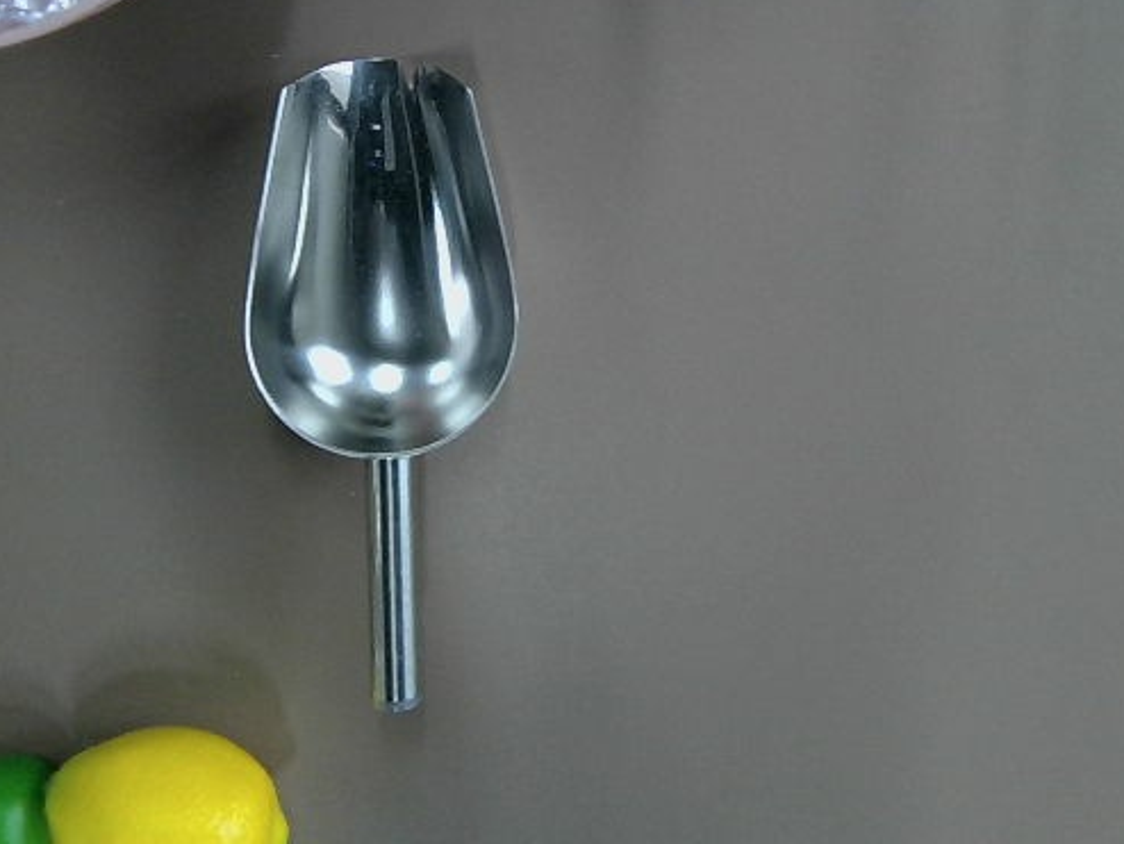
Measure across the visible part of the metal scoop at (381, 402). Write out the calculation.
Physical size: about 23.9 cm
Edge pixels: (381, 60), (381, 708)
Size in pixels = 708 - 60 = 648 px
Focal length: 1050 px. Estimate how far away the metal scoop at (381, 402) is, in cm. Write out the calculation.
Depth = focal length * physical size / size in pixels = 1050 * 23.9 / 648 = 38.7 cm
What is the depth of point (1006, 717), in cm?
46.7
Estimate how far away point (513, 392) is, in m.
0.427
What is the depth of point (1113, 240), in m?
0.434
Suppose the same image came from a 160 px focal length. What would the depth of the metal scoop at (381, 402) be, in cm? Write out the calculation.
Depth = focal length * physical size / size in pixels = 160 * 23.9 / 648 = 5.9 cm
